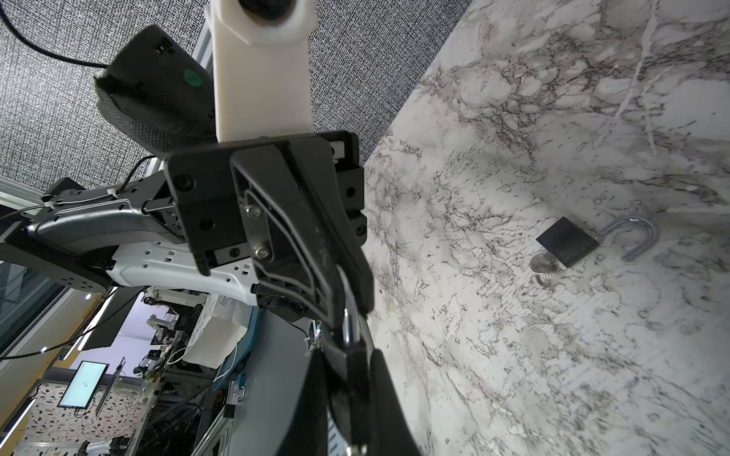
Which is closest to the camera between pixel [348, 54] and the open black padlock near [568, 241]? the open black padlock near [568, 241]
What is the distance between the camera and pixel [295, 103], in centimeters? 12.8 centimeters
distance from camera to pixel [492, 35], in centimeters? 42.0 centimeters
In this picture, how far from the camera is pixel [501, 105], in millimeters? 343 millimeters
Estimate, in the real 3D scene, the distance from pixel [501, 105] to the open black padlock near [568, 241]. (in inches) 8.3 inches
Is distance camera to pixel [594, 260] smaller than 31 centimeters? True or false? true
